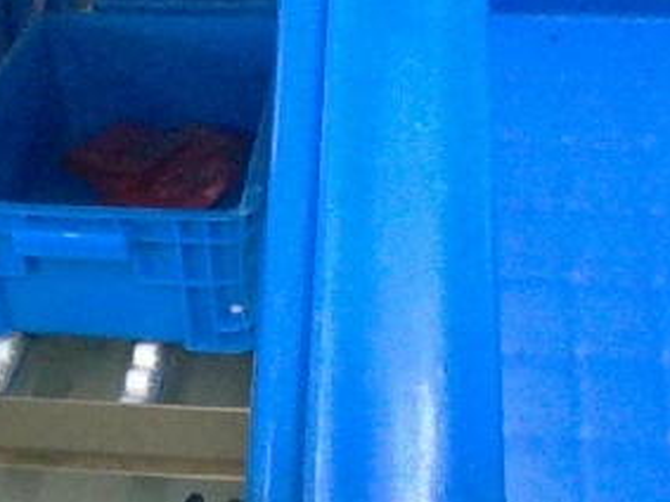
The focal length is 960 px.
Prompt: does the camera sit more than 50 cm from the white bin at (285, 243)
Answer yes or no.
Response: I can't tell, because I don't see any white bin.

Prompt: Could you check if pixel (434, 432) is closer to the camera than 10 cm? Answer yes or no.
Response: yes

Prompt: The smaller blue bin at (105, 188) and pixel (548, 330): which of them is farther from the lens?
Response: the smaller blue bin at (105, 188)

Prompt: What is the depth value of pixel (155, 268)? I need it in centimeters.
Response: ~83 cm

